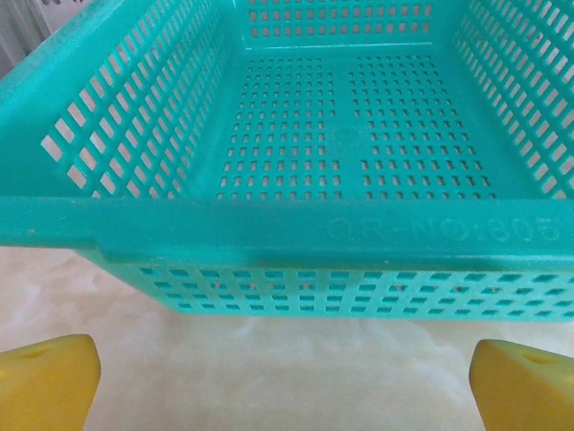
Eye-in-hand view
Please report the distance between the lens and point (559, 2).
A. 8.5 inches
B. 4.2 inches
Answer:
A
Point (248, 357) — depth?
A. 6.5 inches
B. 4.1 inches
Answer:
A
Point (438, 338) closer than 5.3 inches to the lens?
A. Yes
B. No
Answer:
B
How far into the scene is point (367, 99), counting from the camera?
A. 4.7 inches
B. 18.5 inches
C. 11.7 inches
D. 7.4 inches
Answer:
C
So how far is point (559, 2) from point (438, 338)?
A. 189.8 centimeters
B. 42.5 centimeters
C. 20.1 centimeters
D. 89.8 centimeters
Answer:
C
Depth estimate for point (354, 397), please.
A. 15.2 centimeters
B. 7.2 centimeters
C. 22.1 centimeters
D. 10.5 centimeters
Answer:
A
